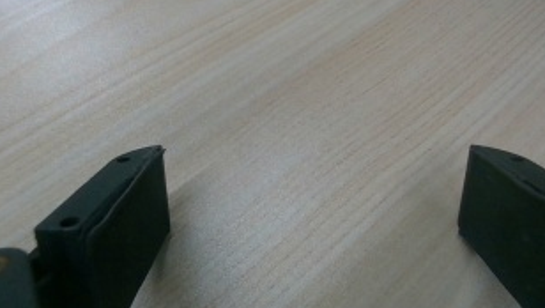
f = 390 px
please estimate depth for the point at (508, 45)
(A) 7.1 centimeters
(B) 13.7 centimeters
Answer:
B
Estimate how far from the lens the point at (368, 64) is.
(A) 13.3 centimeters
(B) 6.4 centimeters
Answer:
A
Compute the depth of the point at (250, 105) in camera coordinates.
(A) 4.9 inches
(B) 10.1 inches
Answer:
A
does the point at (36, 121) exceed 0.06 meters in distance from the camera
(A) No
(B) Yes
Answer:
B
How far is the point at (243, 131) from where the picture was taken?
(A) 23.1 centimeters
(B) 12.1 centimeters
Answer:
B
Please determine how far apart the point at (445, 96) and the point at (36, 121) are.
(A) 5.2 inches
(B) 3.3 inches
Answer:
A
